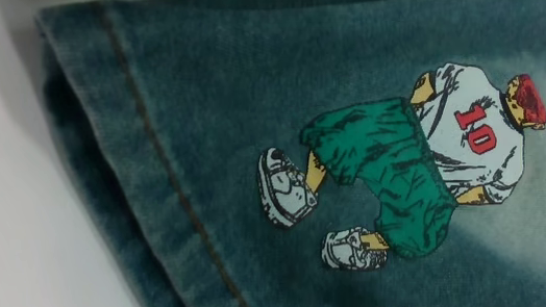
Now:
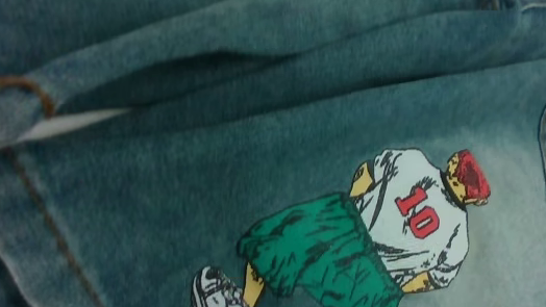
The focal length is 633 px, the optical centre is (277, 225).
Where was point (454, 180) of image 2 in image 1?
[513, 102]
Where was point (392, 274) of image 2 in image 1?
[447, 184]
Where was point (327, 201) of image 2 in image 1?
[388, 105]
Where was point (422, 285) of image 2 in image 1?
[477, 198]
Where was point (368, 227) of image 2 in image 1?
[426, 135]
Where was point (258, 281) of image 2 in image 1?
[320, 168]
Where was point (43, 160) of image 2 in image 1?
[129, 19]
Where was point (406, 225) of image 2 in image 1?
[464, 139]
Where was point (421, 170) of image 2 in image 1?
[481, 88]
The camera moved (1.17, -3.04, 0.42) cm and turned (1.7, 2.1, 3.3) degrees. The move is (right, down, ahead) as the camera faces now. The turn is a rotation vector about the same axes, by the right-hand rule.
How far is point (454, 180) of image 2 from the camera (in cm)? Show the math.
Same point in image 1: (513, 102)
Lens distortion: small
Corrected for the turn = (513, 102) rotated by (-1.7, -2.1, -3.3) degrees = (479, 110)
Disparity in y = 110 - 180 = -70 px
Pixels from centre = 110 - 225 = -115 px
Depth = (focal length * move down - pixels from centre * move ahead) / disparity = (633 * (-3.04) - (-115) * 0.42) / (-70) = (-1924.32 - (-48.3)) / (-70) = -1876.02 / (-70) = 26.8 cm
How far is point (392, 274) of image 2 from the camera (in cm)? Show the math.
Same point in image 1: (447, 184)
Lens distortion: small
Corrected for the turn = (447, 184) rotated by (-1.7, -2.1, -3.3) degrees = (420, 194)
Disparity in y = 194 - 274 = -80 px
Pixels from centre = 194 - 225 = -31 px
Depth = (focal length * move down - pixels from centre * move ahead) / disparity = (633 * (-3.04) - (-31) * 0.42) / (-80) = (-1924.32 - (-13.02)) / (-80) = -1911.3 / (-80) = 23.9 cm
